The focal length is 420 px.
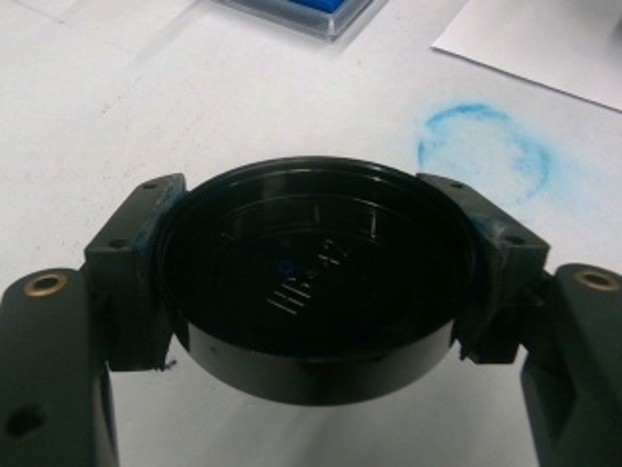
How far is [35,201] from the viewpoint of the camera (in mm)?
172

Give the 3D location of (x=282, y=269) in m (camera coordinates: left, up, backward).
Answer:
(0.007, -0.008, -0.098)

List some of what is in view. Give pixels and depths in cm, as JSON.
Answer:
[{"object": "white paper sheet", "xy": [566, 49], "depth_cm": 18.3}]

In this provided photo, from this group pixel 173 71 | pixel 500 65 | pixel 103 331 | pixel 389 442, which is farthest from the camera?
pixel 173 71

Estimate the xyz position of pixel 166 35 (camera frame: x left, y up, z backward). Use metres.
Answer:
(0.077, 0.105, -0.217)

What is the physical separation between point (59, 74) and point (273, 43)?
11.5 centimetres

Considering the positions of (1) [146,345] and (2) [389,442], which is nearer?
(1) [146,345]

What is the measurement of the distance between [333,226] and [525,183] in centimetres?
8.8

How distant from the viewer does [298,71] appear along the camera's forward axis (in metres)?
0.19

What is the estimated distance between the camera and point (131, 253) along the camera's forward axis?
0.07 metres

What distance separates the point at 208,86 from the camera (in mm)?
195

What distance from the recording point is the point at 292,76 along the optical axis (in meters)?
0.19

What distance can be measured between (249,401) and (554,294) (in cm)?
9.0

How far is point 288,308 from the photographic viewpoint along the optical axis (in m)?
0.09

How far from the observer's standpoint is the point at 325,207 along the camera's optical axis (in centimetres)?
10.5

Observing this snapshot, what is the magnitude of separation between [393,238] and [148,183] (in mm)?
60

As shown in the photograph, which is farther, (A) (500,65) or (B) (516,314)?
(A) (500,65)

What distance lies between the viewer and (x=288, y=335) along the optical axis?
0.09 meters
